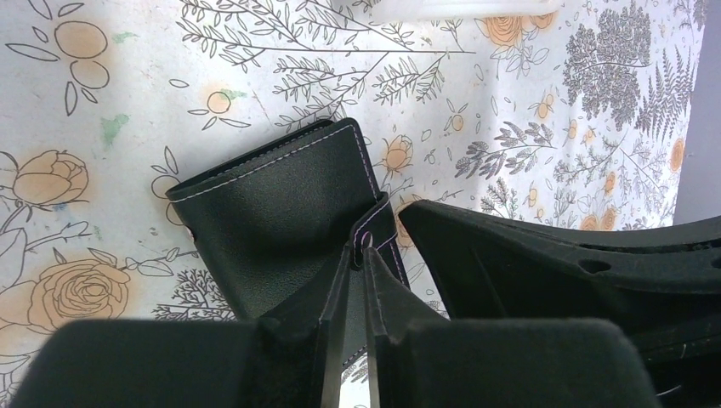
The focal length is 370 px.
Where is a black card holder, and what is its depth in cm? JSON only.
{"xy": [292, 201], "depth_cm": 14.2}
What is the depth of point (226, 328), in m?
0.034
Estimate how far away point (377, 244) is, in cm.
16.8
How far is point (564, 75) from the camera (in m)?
0.265
